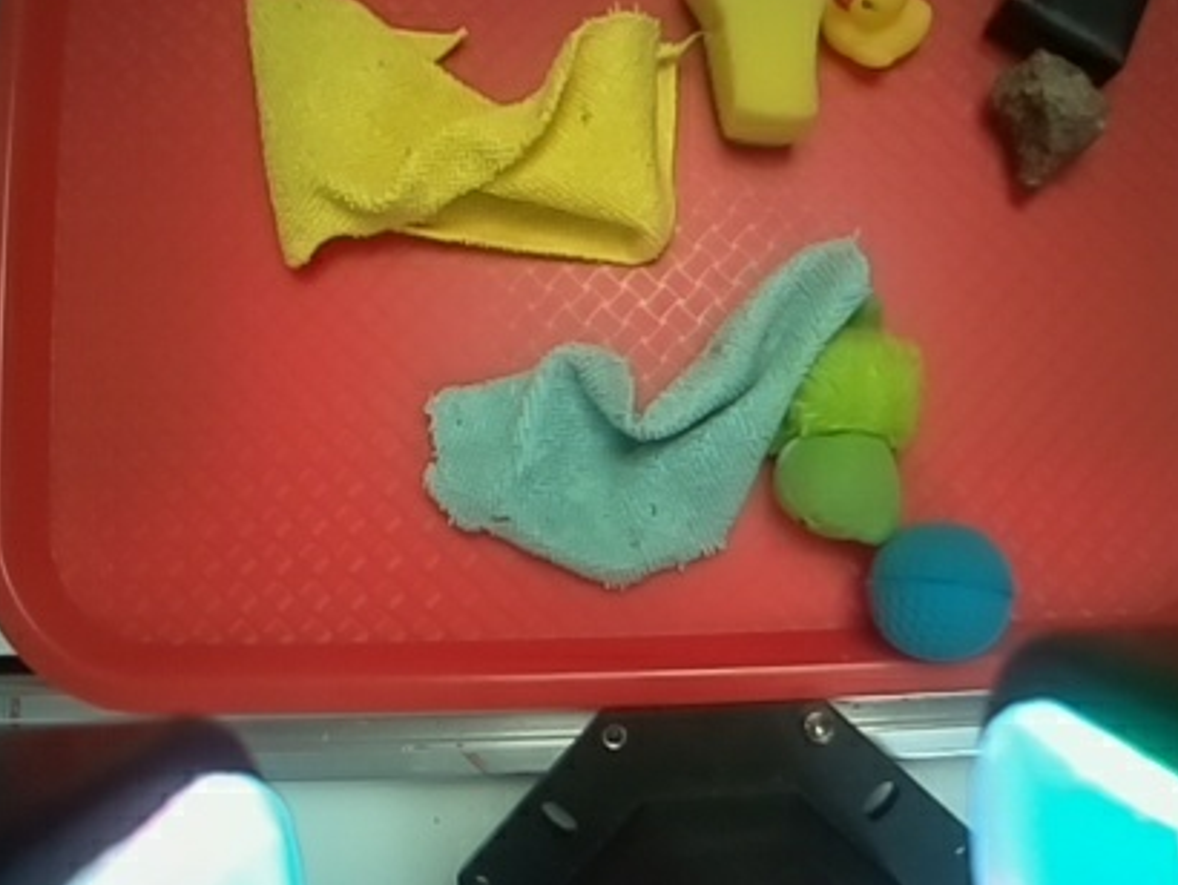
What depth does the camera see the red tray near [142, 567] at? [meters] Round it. 0.28 m
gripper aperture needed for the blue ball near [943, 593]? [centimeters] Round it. 4 cm
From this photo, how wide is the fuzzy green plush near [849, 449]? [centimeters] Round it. 4 cm
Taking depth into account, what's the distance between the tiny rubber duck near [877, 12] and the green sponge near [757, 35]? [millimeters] 41 mm
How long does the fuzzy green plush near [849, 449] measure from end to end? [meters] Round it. 0.07 m
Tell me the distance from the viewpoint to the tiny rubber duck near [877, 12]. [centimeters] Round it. 28 cm
